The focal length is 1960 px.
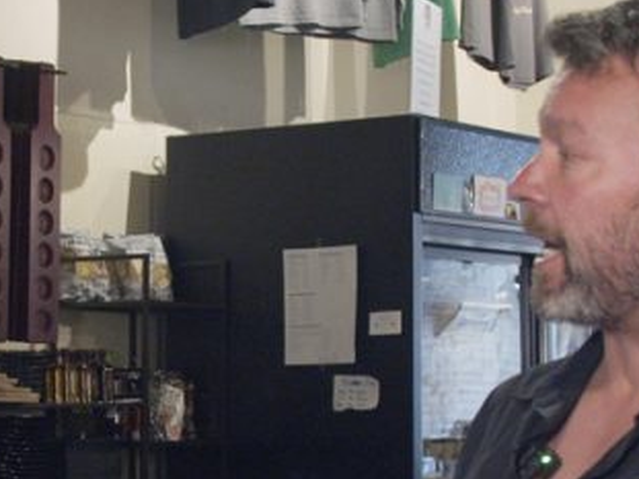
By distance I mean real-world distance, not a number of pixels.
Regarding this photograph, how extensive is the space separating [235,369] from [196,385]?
149mm

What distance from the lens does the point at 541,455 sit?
6.90ft

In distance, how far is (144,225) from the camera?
6119 millimetres

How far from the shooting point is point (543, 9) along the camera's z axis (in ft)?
23.3

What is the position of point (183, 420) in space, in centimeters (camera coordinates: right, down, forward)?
(-40, 53, 576)

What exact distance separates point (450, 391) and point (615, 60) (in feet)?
13.5

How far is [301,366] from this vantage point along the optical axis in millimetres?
5728

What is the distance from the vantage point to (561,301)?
2.07 metres

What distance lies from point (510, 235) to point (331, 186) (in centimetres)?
61

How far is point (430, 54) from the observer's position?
651 centimetres

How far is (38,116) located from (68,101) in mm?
886

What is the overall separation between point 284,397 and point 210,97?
1.17m

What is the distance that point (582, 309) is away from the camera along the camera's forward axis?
2054mm

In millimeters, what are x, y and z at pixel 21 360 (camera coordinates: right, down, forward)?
(-770, 313, 5028)

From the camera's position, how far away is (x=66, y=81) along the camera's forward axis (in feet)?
19.2

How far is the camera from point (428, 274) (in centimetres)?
603

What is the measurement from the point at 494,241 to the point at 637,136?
3.91 m

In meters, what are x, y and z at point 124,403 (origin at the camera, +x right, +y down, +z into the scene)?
(-0.52, 0.44, 5.17)
